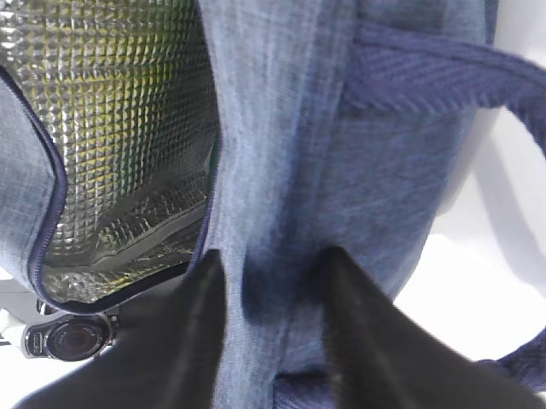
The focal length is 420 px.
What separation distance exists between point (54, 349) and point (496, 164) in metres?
0.423

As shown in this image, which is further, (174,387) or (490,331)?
(490,331)

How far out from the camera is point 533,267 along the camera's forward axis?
18.2cm

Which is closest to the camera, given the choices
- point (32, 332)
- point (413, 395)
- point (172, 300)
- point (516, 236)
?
point (413, 395)

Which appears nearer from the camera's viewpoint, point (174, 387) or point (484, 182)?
point (174, 387)

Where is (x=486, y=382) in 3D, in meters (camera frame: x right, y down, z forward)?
(0.032, 0.029, 0.063)

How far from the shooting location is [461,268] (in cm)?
21.6

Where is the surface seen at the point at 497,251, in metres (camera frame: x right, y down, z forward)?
(0.105, 0.029, 0.198)

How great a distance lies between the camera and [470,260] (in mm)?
212

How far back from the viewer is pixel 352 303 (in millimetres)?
93

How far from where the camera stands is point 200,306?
0.311 ft

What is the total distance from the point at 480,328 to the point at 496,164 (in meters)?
0.079

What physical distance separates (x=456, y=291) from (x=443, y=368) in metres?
0.167

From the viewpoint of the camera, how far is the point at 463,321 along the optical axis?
21.2 centimetres

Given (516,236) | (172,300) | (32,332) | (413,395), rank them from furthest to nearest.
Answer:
(32,332)
(516,236)
(172,300)
(413,395)

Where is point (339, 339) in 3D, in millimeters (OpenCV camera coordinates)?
(15, 35, 98)

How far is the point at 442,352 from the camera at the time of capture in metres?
0.073

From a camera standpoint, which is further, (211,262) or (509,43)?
(509,43)

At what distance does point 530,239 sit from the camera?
0.605 ft

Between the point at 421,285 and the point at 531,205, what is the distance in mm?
78

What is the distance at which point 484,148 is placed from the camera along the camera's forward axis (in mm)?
208

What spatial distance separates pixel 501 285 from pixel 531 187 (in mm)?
47

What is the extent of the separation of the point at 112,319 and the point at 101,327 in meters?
0.013
